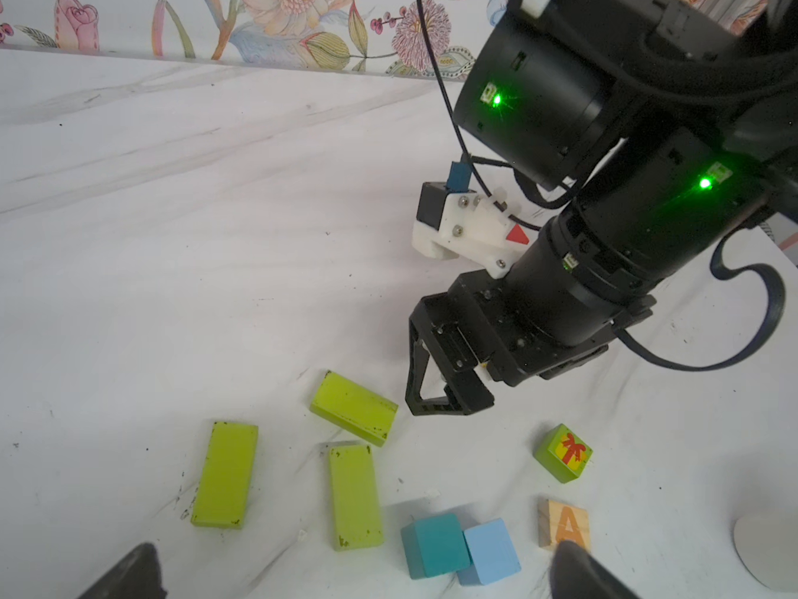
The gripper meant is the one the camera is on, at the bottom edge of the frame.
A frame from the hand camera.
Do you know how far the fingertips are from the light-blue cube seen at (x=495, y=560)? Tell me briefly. The gap is 0.189 meters.
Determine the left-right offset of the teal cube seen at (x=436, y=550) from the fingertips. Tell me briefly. 0.049 meters to the right, roughly.
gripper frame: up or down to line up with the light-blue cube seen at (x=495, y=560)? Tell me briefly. Shift down.
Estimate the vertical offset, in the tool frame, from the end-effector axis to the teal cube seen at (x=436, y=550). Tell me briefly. Move the gripper 0.127 meters down.
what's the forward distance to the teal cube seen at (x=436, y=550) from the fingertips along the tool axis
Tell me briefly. About 0.100 meters.
